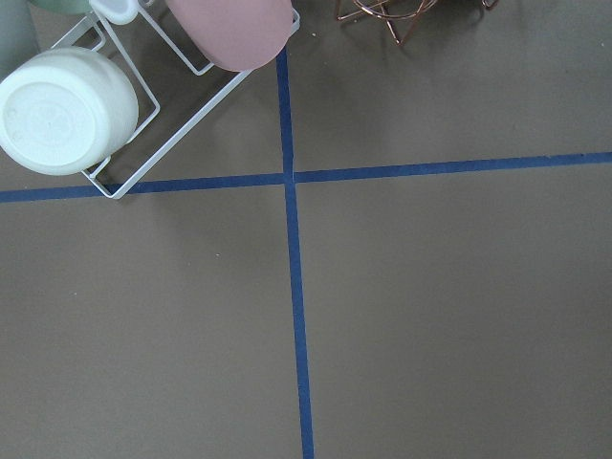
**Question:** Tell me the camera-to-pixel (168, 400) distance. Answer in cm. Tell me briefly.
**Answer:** The depth of pixel (168, 400) is 38.1 centimetres.

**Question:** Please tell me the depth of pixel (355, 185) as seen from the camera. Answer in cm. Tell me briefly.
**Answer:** The estimated depth of pixel (355, 185) from the camera is 39.0 centimetres.

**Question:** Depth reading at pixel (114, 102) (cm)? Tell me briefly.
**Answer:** Along the camera's viewing axis, pixel (114, 102) is 25.9 centimetres out.

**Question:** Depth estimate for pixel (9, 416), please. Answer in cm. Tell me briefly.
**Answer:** Pixel (9, 416) has a depth from the camera of 37.7 centimetres.

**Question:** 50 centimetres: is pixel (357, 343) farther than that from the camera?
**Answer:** no

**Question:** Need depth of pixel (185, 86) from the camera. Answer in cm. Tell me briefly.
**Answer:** Relative to the camera, pixel (185, 86) sits at a depth of 38.8 centimetres.

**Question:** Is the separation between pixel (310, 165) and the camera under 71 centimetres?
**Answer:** yes

